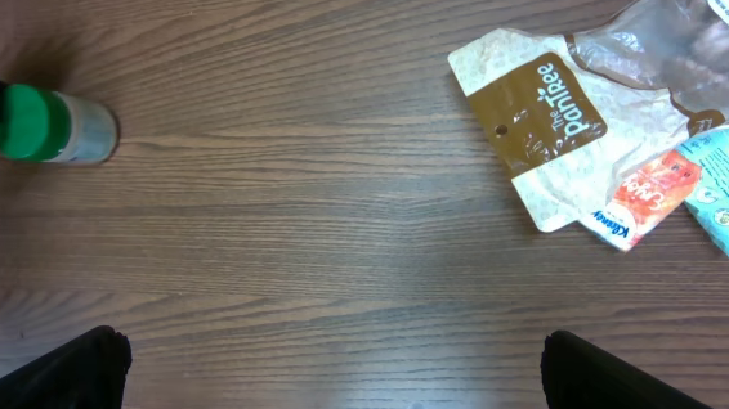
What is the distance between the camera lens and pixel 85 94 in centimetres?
43.2

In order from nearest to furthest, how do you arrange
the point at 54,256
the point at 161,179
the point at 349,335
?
the point at 349,335 → the point at 161,179 → the point at 54,256

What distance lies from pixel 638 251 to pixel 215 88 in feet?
1.304

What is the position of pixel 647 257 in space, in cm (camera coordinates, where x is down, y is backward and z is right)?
(4.2, -33.6, 22.0)

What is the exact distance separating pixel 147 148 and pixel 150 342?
7.97 inches

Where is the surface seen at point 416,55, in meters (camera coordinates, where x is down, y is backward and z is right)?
(-0.130, -0.366, 0.045)

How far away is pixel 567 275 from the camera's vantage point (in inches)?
13.67

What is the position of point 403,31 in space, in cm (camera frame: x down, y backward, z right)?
(-15.3, -36.7, 3.4)

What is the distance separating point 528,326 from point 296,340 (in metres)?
0.205

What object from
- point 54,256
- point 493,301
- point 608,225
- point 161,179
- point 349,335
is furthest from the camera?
point 54,256

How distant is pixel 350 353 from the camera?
0.383 m

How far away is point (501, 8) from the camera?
35.2 centimetres

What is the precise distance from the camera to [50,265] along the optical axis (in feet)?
1.466

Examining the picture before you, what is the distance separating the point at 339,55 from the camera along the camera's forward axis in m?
0.379

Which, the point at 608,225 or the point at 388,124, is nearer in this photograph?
the point at 608,225

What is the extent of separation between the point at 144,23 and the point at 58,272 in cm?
28.8

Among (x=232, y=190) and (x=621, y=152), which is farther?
(x=232, y=190)

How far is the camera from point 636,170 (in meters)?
0.269

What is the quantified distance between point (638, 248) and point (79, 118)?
0.507 meters

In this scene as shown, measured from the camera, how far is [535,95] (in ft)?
0.932

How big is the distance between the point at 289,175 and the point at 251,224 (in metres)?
0.061

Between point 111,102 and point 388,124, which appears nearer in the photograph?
point 388,124

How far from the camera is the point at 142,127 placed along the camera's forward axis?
41.9 cm
